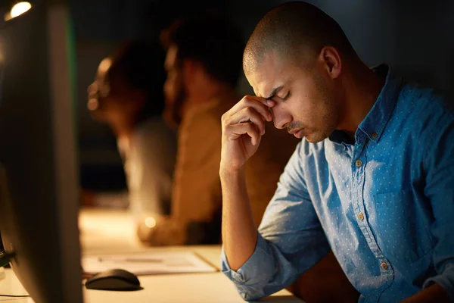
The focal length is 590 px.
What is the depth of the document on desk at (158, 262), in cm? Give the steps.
Opposite edges: (83, 268), (210, 262)
True size ~ 36.0 cm
Size in pixels = sqrt((210 - 83)**2 + (268 - 262)**2) = 127 px
Depth = focal length * true size / size in pixels = 590 * 36.0 / 127 = 167.2 cm
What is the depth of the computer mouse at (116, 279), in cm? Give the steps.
Opposite edges: (85, 282), (140, 283)
True size ~ 13.0 cm
Size in pixels = sqrt((140 - 85)**2 + (283 - 282)**2) = 55 px
Depth = focal length * true size / size in pixels = 590 * 13.0 / 55 = 139.5 cm
